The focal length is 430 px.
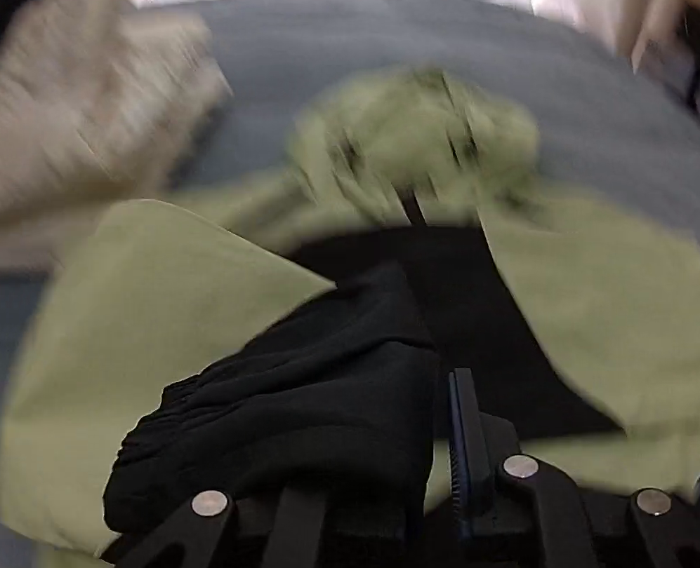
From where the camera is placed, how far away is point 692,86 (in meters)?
0.820

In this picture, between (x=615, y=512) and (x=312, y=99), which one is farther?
(x=312, y=99)

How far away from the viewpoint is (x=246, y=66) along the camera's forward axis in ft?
1.769

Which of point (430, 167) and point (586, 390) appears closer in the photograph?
point (586, 390)

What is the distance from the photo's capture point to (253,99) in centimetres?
48.4

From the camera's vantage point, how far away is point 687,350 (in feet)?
0.862

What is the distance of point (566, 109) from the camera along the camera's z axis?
20.81 inches

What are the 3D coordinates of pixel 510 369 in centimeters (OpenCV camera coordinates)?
(10.0, 5.5, 25.6)

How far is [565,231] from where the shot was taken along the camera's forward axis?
35.3cm

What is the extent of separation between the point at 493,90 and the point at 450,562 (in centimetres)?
56.8

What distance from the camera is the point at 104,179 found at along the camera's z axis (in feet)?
1.010

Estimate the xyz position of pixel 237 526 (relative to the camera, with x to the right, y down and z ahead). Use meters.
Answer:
(-0.022, 0.044, 0.069)

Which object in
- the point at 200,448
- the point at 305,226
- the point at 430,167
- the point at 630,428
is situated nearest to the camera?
the point at 200,448

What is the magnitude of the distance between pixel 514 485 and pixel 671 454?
239 millimetres

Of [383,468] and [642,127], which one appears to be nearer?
[383,468]

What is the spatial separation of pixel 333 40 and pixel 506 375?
594 mm

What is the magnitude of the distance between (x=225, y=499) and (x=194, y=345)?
20.0cm

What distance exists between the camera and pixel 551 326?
0.930ft

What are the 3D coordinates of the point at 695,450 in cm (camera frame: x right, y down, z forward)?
(22.9, 11.8, 20.8)

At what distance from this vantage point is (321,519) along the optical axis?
65mm

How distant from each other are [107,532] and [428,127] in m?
0.411

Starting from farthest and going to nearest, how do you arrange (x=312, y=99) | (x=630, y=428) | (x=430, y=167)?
(x=312, y=99)
(x=430, y=167)
(x=630, y=428)

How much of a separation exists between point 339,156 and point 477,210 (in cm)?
13.3
